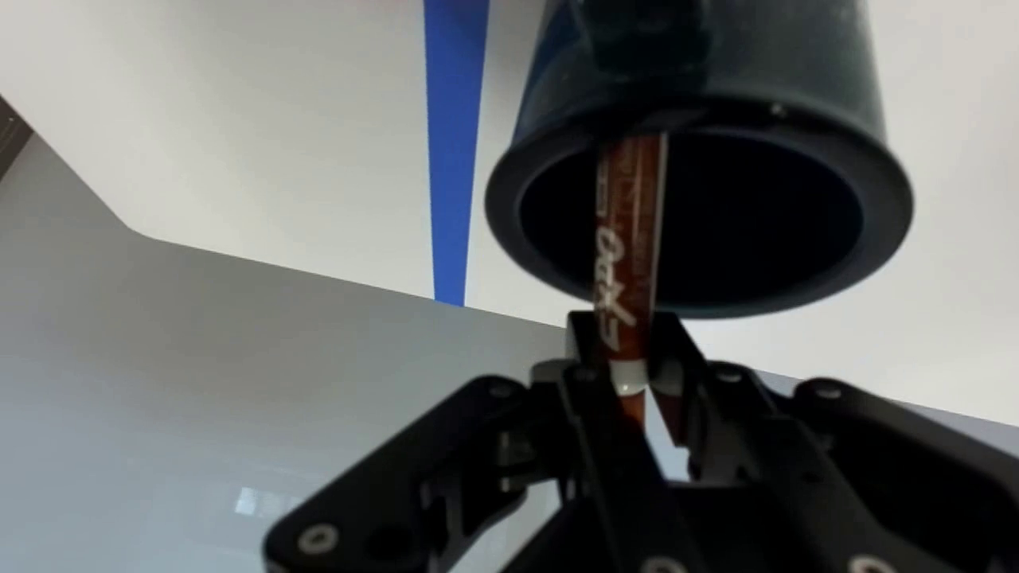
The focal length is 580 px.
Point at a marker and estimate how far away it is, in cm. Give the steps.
Pixel: (630, 247)
Opposite edges: (594, 263), (656, 266)
Span in pixels = √((656 - 594)² + (266 - 263)²) = 62 px
Real span ≈ 1.6 cm
Depth = focal length · real span / span in pixels = 580 · 1.6 / 62 = 15.0 cm
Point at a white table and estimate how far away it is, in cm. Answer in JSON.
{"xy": [239, 159], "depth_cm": 32.5}
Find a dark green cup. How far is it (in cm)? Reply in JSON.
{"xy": [796, 64], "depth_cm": 12.5}
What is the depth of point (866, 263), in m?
0.15
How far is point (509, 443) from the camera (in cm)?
11.5
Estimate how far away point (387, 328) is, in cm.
105.2
